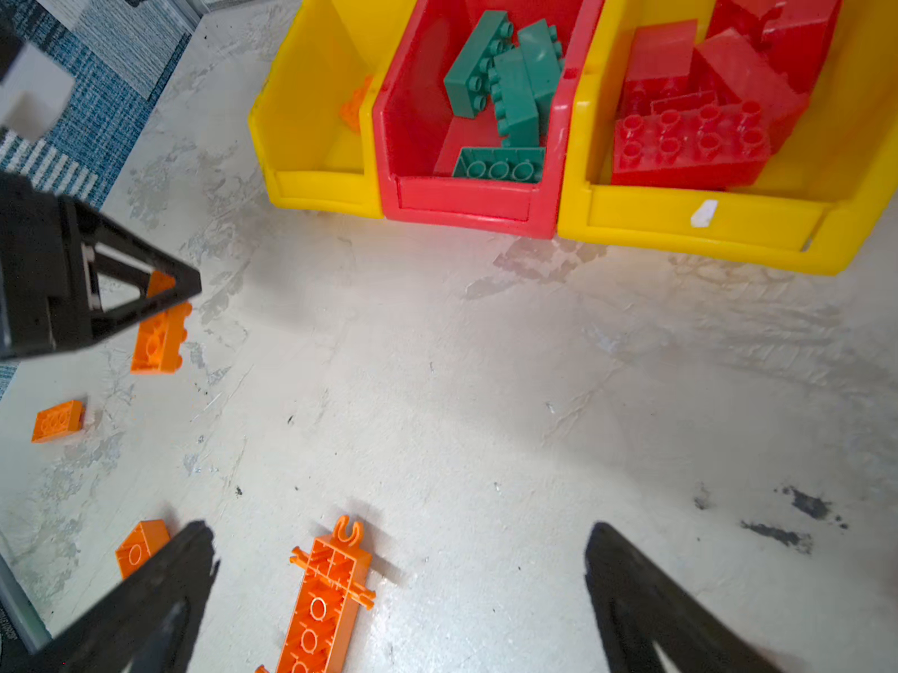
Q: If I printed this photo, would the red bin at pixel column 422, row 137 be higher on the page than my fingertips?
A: Yes.
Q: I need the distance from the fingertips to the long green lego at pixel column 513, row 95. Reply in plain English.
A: I'd put it at 26.8 cm.
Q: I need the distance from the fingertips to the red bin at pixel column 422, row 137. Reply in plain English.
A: I'd put it at 26.4 cm.
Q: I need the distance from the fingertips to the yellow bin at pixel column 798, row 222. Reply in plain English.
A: I'd put it at 21.1 cm.
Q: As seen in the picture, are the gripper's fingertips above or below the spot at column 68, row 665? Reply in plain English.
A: The gripper's fingertips appear above the spot at column 68, row 665 in the picture.
